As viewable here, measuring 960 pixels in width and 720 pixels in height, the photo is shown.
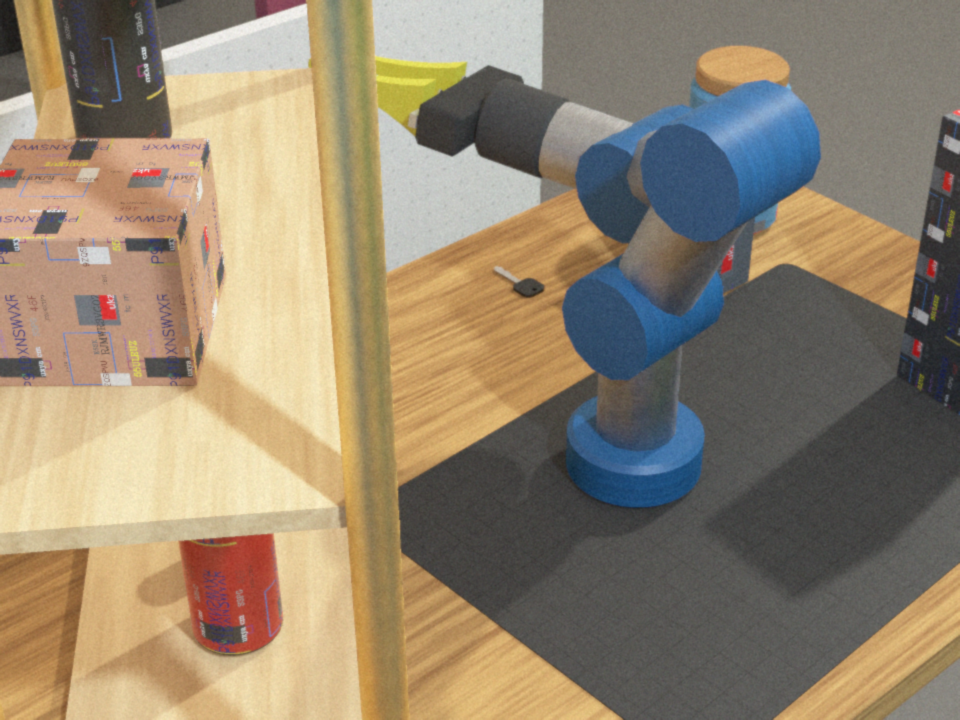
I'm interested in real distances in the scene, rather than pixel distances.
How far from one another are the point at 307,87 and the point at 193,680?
1.162ft

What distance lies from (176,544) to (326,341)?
0.312m

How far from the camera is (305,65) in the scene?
140.4 centimetres

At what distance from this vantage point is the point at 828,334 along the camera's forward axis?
1.187m

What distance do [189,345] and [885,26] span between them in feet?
11.308

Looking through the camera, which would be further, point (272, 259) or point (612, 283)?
point (612, 283)

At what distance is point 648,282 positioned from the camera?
0.934 m

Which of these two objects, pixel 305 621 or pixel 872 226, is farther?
pixel 872 226

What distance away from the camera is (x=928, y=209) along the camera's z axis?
3.480 feet

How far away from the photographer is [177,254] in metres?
0.660

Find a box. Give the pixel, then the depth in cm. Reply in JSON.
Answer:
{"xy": [108, 261], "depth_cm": 66.2}

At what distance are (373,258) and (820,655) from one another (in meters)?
0.479

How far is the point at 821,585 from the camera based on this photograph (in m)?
0.966

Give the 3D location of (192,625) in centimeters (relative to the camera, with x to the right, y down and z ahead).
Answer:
(-16.6, 15.3, 91.1)

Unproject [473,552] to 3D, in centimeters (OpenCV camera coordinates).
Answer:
(-0.4, 12.1, 99.3)

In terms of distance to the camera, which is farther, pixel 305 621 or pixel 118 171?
pixel 305 621

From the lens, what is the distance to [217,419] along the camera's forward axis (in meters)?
0.680

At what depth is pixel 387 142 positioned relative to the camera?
4.959ft
